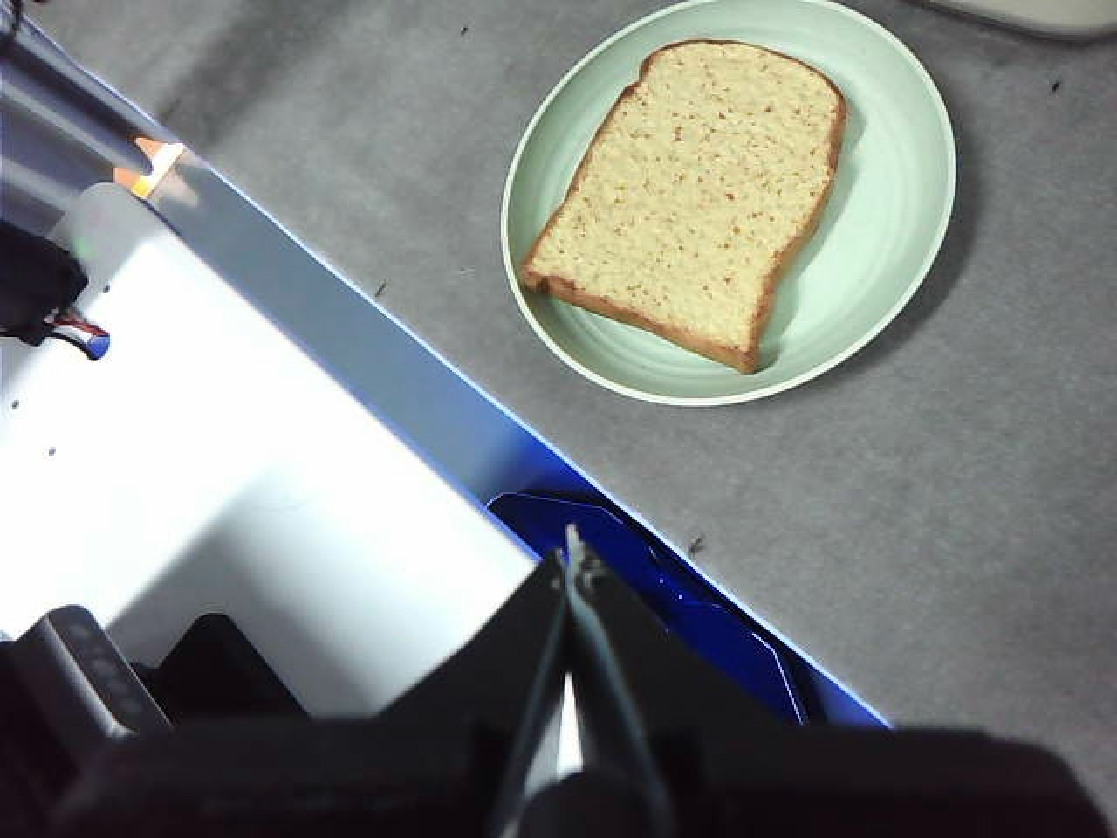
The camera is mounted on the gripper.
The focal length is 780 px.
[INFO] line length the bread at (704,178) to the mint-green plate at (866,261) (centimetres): 8.0
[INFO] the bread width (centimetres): 11.2
